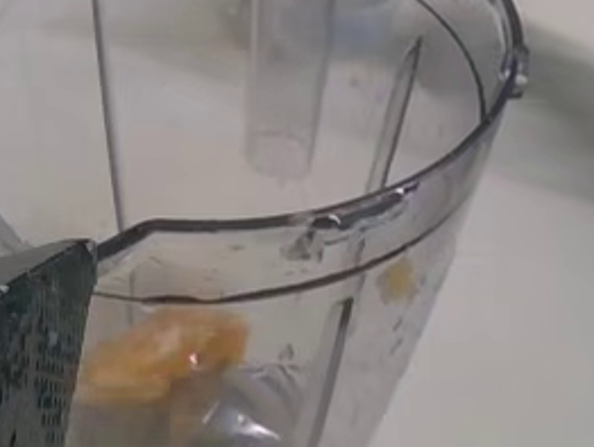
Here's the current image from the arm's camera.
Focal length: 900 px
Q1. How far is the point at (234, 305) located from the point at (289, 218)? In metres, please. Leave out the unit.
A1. 0.023

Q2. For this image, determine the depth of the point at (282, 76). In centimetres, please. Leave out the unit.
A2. 24.3

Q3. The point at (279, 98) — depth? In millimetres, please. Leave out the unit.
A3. 248

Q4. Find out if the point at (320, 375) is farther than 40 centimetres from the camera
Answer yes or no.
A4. No.

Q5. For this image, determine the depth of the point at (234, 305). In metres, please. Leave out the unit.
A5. 0.150

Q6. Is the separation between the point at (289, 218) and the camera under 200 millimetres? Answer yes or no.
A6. Yes.

